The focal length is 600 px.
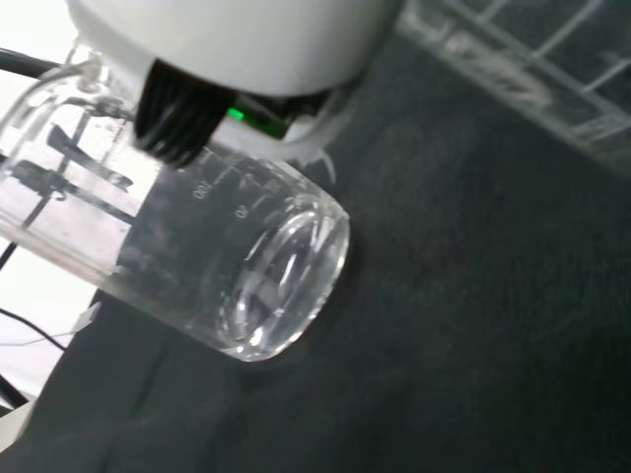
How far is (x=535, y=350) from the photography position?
11.4 centimetres

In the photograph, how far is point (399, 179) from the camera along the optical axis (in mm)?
192

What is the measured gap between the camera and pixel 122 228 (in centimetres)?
16.3

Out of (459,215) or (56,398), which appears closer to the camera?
(459,215)

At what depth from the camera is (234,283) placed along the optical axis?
0.178m

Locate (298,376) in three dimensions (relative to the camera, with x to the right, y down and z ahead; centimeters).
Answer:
(-0.6, 4.1, 17.5)

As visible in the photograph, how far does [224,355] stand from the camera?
0.742 feet

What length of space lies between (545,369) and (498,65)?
0.344ft

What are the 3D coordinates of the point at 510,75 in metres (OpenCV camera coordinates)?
(0.055, -0.046, 0.174)

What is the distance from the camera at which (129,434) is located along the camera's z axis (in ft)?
0.854

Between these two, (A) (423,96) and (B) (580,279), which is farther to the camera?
(A) (423,96)

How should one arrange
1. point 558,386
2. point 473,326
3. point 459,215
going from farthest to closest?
point 459,215 → point 473,326 → point 558,386

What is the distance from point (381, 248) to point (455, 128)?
1.69 inches

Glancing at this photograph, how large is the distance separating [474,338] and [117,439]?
0.198 metres

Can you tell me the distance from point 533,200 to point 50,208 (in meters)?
0.120

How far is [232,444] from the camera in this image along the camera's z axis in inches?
7.26

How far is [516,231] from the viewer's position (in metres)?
0.136

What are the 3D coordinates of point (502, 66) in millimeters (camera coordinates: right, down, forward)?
(54, -51, 180)

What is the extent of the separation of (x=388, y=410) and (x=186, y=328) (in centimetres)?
7.5

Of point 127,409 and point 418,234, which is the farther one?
point 127,409

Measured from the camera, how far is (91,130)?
0.502 ft

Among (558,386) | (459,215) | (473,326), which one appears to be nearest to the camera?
(558,386)

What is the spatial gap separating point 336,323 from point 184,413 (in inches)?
3.38
